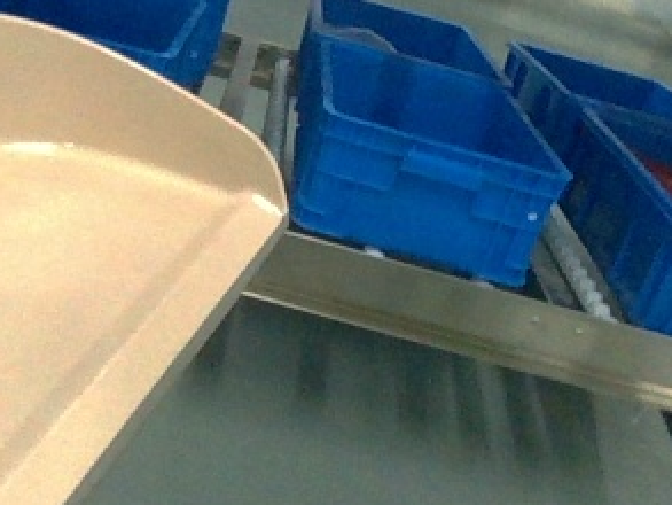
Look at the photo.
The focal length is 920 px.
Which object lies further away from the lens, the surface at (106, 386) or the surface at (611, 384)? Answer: the surface at (611, 384)
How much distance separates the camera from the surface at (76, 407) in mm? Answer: ~299 mm
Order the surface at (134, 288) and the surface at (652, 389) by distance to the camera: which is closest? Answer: the surface at (134, 288)
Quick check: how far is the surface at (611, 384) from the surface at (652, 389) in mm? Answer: ~56 mm
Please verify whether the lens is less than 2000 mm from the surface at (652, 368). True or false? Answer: true
